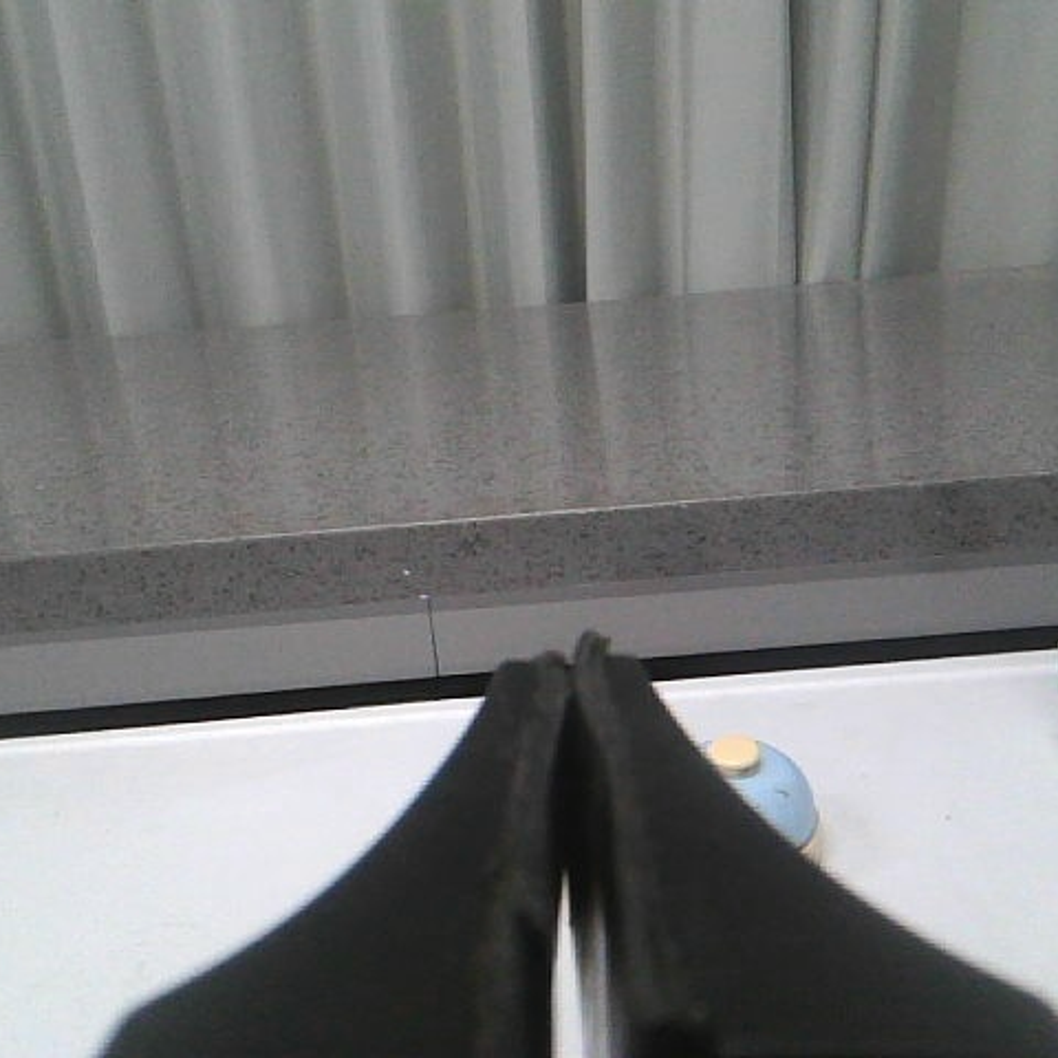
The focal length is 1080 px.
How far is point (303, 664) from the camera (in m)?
0.544
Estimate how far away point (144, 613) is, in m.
0.527
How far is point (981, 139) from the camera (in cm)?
114.4
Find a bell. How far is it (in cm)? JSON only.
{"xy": [776, 792], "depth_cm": 40.1}
